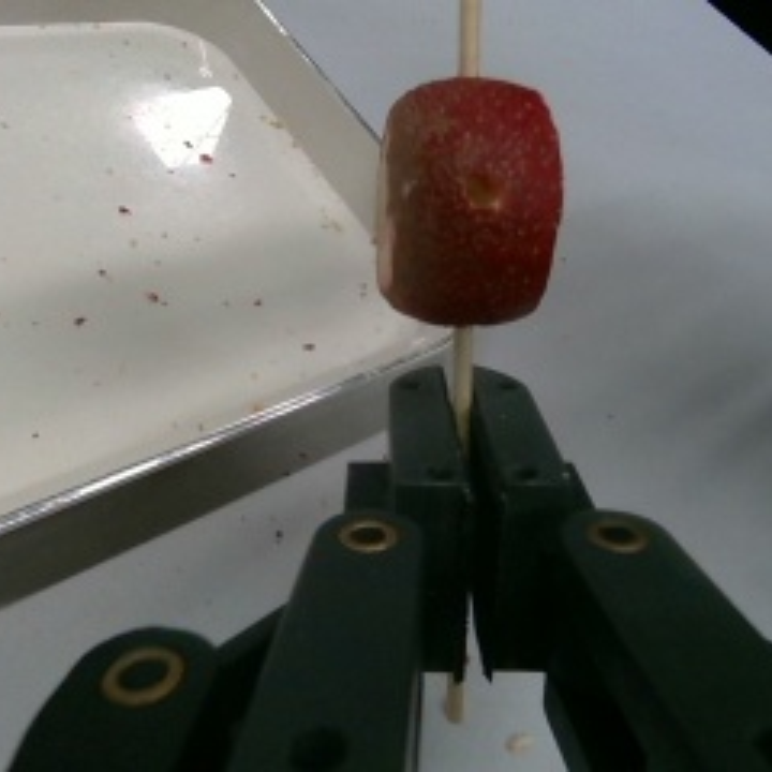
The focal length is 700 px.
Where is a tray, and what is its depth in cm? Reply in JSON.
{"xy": [69, 294], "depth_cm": 14.3}
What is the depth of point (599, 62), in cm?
30.5
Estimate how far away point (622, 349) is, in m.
0.197
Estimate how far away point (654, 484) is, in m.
0.171
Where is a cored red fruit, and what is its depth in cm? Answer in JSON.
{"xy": [471, 168], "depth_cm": 6.8}
